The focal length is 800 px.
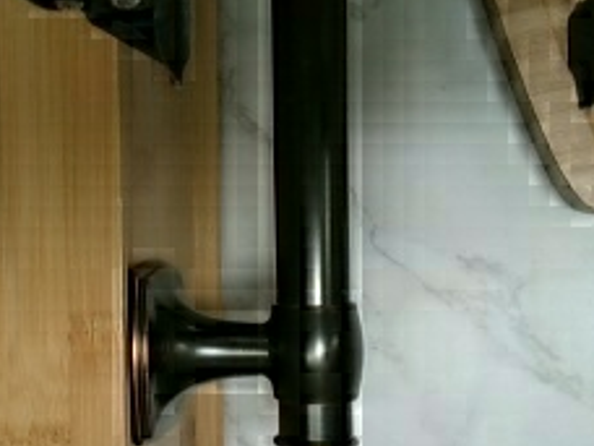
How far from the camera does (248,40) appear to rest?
32.1 cm

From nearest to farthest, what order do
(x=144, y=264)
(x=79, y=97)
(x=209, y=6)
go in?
1. (x=79, y=97)
2. (x=144, y=264)
3. (x=209, y=6)

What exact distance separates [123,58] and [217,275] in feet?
0.421

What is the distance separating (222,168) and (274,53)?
0.303 feet

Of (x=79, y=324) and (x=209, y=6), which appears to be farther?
(x=209, y=6)

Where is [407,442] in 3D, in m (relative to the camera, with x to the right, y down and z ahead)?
(0.043, 0.085, 0.316)

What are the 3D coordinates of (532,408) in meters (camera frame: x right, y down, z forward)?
(0.088, 0.070, 0.311)

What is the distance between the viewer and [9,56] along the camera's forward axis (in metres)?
0.195

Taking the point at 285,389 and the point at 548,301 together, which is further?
the point at 548,301

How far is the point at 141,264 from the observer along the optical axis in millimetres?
223

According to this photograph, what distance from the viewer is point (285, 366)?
0.228m

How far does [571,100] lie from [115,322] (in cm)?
18.3

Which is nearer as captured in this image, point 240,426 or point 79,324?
point 79,324

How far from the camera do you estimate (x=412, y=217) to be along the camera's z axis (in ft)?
1.036

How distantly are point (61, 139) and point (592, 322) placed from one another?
21.0 cm

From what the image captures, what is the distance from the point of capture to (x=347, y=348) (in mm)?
230

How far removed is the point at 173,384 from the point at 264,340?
2.9 centimetres

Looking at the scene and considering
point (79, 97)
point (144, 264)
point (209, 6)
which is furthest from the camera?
point (209, 6)

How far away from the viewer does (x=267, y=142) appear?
1.049 ft

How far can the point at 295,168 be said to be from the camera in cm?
23.0

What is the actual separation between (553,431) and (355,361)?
117 millimetres

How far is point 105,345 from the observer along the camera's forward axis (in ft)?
0.637

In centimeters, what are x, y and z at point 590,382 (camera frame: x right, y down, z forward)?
(10.8, 5.9, 30.9)
